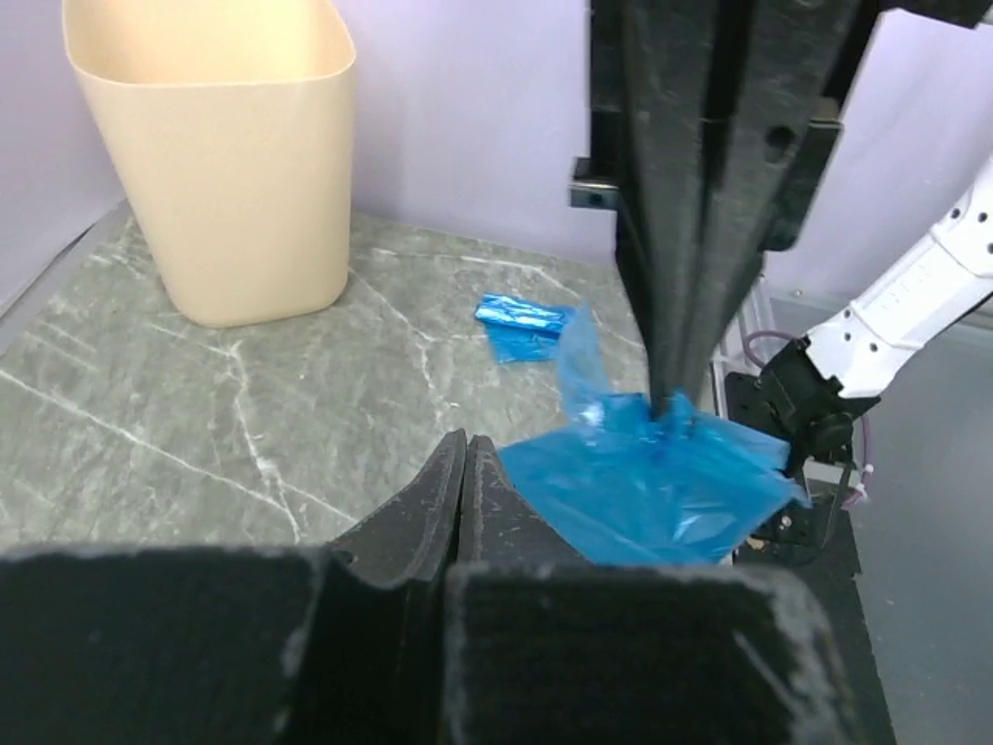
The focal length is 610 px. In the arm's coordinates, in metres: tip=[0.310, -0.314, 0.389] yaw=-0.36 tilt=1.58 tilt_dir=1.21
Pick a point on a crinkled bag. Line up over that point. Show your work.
Crinkled bag: at (636, 488)
Going straight down, the gripper lands at: (422, 731)
Offset right in the image ≈ 0.050 m
Offset up in the image ≈ 0.006 m
Image right, in the arm's axes = (cos(yaw), sin(yaw)) = (cos(-0.36), sin(-0.36)) = (0.936, -0.352)
Image up, in the arm's axes = (-sin(yaw), cos(yaw)) = (0.352, 0.936)
Move = offset right * image right + offset up * image up = 0.050 * (0.936, -0.352) + 0.006 * (0.352, 0.936) = (0.049, -0.012) m
New position = tip + move = (0.310, -0.314) + (0.049, -0.012) = (0.359, -0.326) m
Distance to move = sqrt(0.049^2 + (-0.012)^2) = 0.050 m
Lined up already (within 0.02 m)? 0.050 >= 0.02, so no
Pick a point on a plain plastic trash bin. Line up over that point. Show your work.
Plain plastic trash bin: at (222, 100)
Going straight down, the gripper lands at: (422, 731)
Offset right in the image ≈ -0.183 m
Offset up in the image ≈ 0.344 m
Image right, in the arm's axes = (cos(yaw), sin(yaw)) = (cos(-0.36), sin(-0.36)) = (0.936, -0.352)
Image up, in the arm's axes = (-sin(yaw), cos(yaw)) = (0.352, 0.936)
Move = offset right * image right + offset up * image up = -0.183 * (0.936, -0.352) + 0.344 * (0.352, 0.936) = (-0.050, 0.386) m
New position = tip + move = (0.310, -0.314) + (-0.050, 0.386) = (0.260, 0.072) m
Distance to move = sqrt((-0.050)^2 + 0.386^2) = 0.389 m
Lined up already (within 0.02 m)? 0.389 >= 0.02, so no
